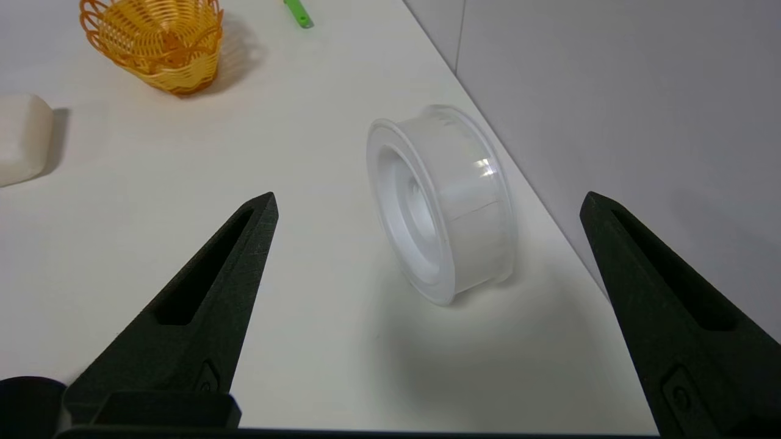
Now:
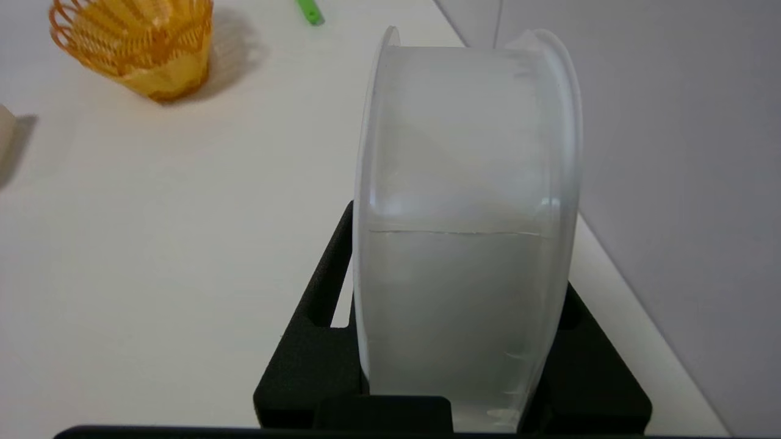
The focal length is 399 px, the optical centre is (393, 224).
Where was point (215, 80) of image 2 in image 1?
[224, 77]
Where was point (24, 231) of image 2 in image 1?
[80, 205]
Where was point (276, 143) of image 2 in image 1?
[282, 131]
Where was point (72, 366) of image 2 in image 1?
[141, 304]
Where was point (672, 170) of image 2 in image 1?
[590, 145]
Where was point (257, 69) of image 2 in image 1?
[259, 67]
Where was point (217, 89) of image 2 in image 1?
[227, 85]
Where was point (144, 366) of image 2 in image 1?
hidden
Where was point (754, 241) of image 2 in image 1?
[638, 191]
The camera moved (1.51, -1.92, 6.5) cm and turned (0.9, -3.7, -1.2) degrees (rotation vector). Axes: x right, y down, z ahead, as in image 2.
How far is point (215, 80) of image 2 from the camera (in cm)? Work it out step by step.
Same point in image 1: (224, 77)
Lens distortion: small
With the camera's turn undone = (224, 77) rotated by (-0.9, 3.7, 1.2) degrees = (257, 84)
Disparity in x = 257 - 215 = 42 px
Pixels from centre = 257 - 393 = -136 px
Depth = (focal length × move right - pixels from centre × move ahead) / disparity = (399 × 1.51 - (-136) × 6.5) / 42 = (602.49 - (-884)) / 42 = 1486.49 / 42 = 35.4 cm
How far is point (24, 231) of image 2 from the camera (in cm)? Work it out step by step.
Same point in image 1: (80, 205)
Lens distortion: small
With the camera's turn undone = (80, 205) rotated by (-0.9, 3.7, 1.2) degrees = (120, 206)
Disparity in x = 120 - 24 = 96 px
Pixels from centre = 120 - 393 = -273 px
Depth = (focal length × move right - pixels from centre × move ahead) / disparity = (399 × 1.51 - (-273) × 6.5) / 96 = (602.49 - (-1774.5)) / 96 = 2376.99 / 96 = 24.8 cm
